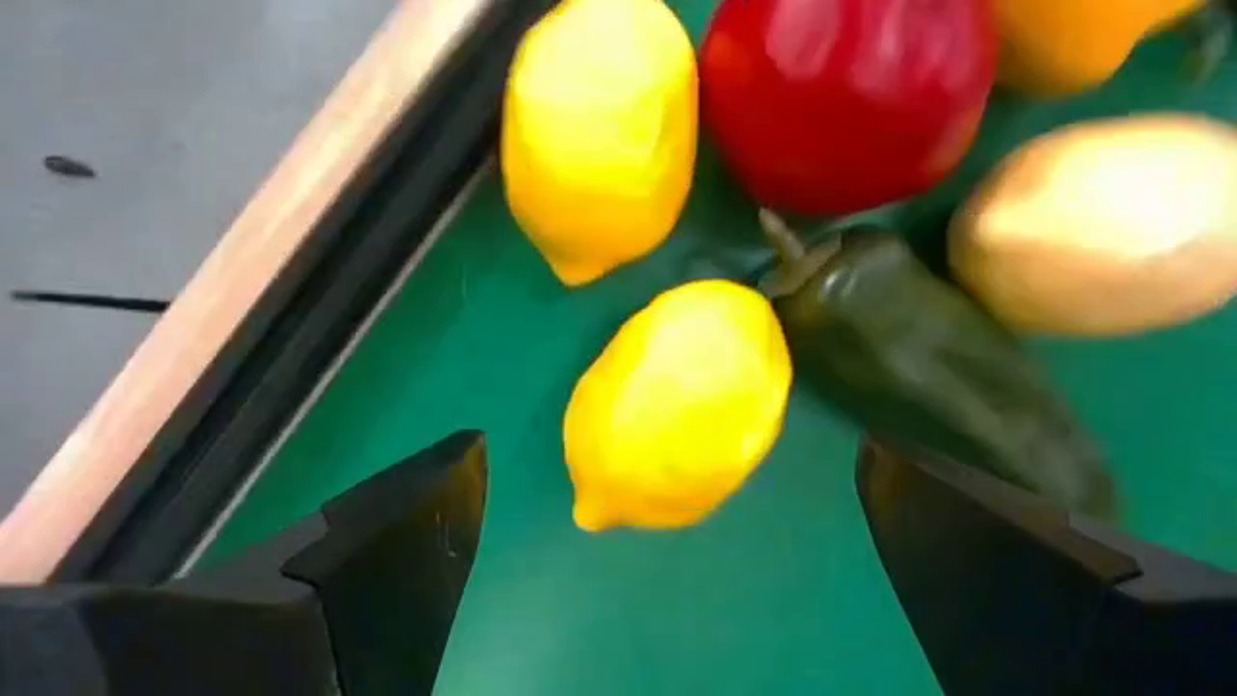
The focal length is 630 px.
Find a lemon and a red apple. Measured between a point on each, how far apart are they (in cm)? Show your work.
Lemon: at (675, 403), depth ≈ 13.9 cm
Red apple: at (849, 87), depth ≈ 13.1 cm
Offset in the image plane ≈ 7.6 cm
Depth offset = 13.9 - 13.1 = 0.8 cm
Distance = √(offset in the image plane² + depth offset²) = √(7.6² + 0.8²) = 7.6 cm
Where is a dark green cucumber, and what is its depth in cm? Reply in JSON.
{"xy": [928, 358], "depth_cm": 15.6}
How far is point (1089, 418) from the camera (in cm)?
19.5
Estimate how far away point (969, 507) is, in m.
0.077
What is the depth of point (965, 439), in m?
0.163
